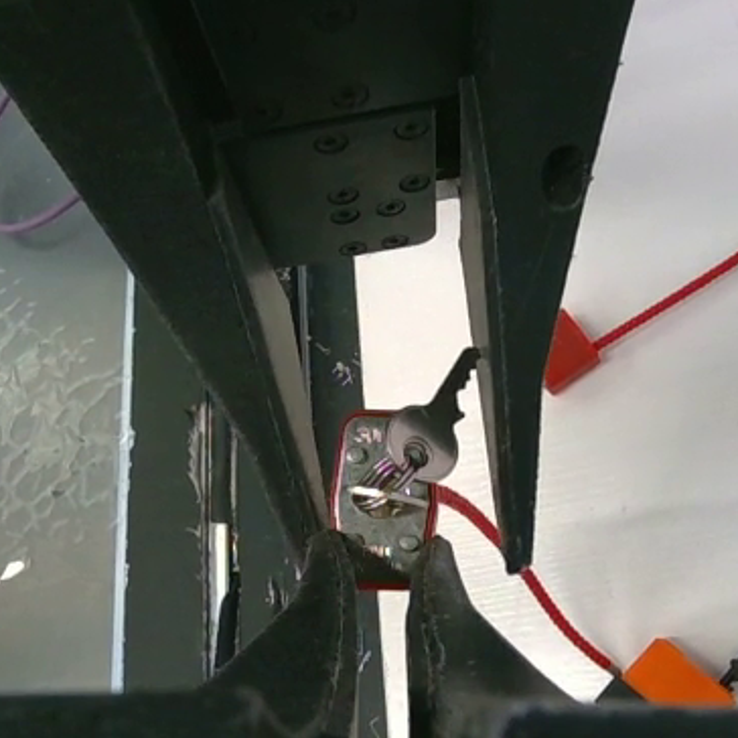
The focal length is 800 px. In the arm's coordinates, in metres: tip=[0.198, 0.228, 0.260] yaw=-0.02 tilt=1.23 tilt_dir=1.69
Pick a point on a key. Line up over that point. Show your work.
Key: at (420, 430)
Spot straight below the gripper: (595, 659)
Offset right in the image ≈ 0.008 m, ignoring height (the point only appears left of the landing spot because of the viewpoint)
Offset up in the image ≈ 0.024 m
Image right, in the arm's axes = (cos(yaw), sin(yaw)) = (cos(-0.02), sin(-0.02)) = (1.000, -0.020)
Image up, in the arm's axes = (-sin(yaw), cos(yaw)) = (0.020, 1.000)
Move = offset right · image right + offset up · image up = 0.008 · (1.000, -0.020) + 0.024 · (0.020, 1.000) = (0.008, 0.024) m
Target = tip + move = (0.198, 0.228) + (0.008, 0.024) = (0.206, 0.252) m
Length of the move = √(0.008² + 0.024²) = 0.025 m
Lined up to begin with (within 0.02 m)? 0.025 ≥ 0.02, so no
